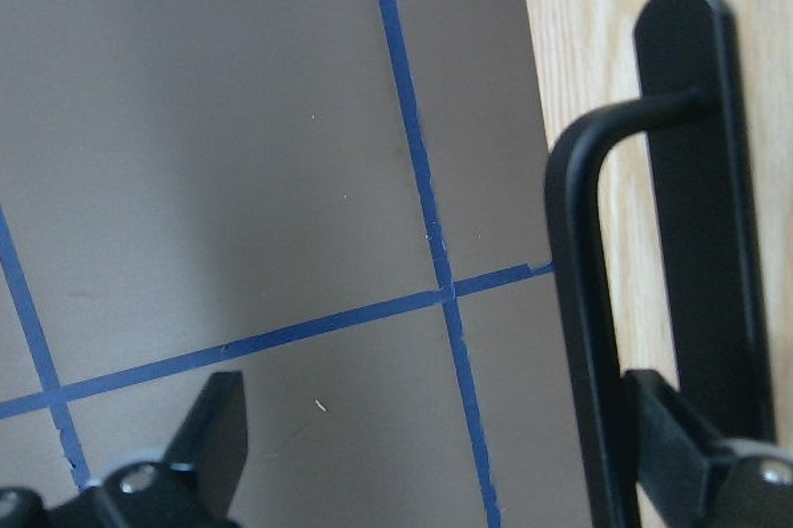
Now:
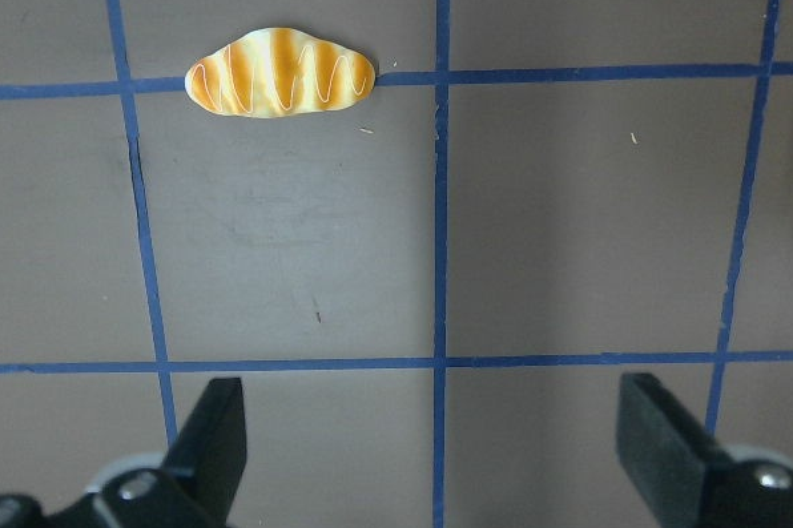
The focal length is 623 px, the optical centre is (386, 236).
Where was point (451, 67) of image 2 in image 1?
[63, 381]
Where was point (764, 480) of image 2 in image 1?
on the gripper
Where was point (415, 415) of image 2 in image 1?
out of view
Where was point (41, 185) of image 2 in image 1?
out of view
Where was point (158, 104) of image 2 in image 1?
out of view
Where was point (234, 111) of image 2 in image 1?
out of view
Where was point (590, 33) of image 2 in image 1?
[225, 303]
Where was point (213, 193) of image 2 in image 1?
out of view
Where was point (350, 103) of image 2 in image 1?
out of view
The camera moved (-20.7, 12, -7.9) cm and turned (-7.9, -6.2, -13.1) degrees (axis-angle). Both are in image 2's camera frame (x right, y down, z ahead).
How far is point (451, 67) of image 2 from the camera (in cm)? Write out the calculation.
In image 1: (63, 381)
Lens distortion: small
Without the rotation = (63, 381) rotated by (7.9, 6.2, 13.1) degrees = (135, 224)
Shift in x = 135 - 451 = -316 px
Pixels from centre = 135 - 386 = -251 px
Depth = (focal length * move right - pixels from centre * move ahead) / shift = (623 * (-20.7) - (-251) * (-7.9)) / (-316) = (-12896.1 - 1982.9) / (-316) = -14879 / (-316) = 47.1 cm
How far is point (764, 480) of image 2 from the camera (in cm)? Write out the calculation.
In image 1: it moves with the camera, so can't triangulate
Depth by eye ≈ 9.8 cm
